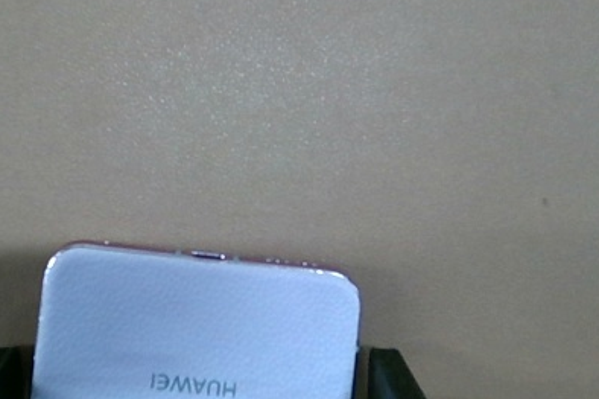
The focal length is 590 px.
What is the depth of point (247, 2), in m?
0.155
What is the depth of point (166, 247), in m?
0.148
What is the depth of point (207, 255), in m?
0.143
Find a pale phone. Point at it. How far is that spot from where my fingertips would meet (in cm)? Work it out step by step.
Where the fingertips would meet: pixel (195, 362), depth ≈ 16.4 cm
Pale phone: pixel (192, 375), depth ≈ 13.1 cm
Ahead = object depth - fingertip depth = 13.1 - 16.4 = -3.3 cm
Right of the fingertips ≈ 0.1 cm
Down from the fingertips ≈ -1.0 cm
Straight-line distance = sqrt(ahead^2 + right^2 + down^2) = sqrt((-3.3)^2 + 0.1^2 + (-1.0)^2) = 3.4 cm
